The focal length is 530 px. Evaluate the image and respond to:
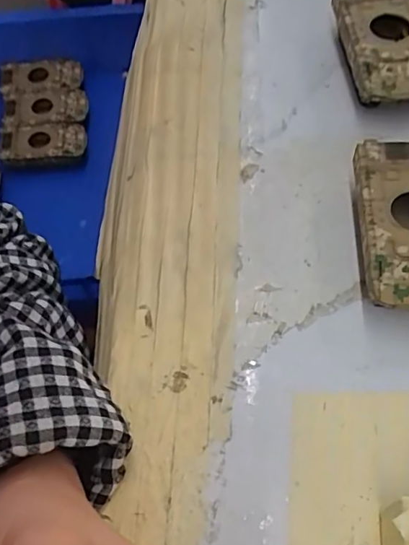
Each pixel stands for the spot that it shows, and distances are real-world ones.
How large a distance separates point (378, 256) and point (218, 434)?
0.370 feet

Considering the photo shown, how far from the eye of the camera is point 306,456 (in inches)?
8.71

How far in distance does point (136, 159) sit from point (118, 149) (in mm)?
23

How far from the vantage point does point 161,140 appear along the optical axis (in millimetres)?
328

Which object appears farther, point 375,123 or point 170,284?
point 375,123

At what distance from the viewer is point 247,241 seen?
0.955 feet

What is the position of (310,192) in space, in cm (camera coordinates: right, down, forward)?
(6.1, -4.2, 31.4)

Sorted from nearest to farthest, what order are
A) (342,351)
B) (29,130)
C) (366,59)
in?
1. (342,351)
2. (366,59)
3. (29,130)

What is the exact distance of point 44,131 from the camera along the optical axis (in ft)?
2.213

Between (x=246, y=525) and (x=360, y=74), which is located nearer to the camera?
(x=246, y=525)

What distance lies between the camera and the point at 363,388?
0.787 feet

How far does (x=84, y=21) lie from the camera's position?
0.706m

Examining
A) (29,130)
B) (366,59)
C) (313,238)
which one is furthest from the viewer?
(29,130)

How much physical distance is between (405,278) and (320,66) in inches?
6.96

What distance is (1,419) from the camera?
7.56 inches

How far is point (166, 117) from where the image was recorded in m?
0.339

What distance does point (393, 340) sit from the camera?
0.254 metres

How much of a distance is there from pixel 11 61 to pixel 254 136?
498 millimetres

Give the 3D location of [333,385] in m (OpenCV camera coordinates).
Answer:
(0.061, 0.054, 0.241)

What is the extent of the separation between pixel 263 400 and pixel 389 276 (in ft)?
0.270

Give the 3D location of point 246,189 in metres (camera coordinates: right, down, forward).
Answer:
(0.025, -0.044, 0.314)

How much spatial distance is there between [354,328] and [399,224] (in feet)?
0.178

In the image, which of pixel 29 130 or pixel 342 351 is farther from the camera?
pixel 29 130
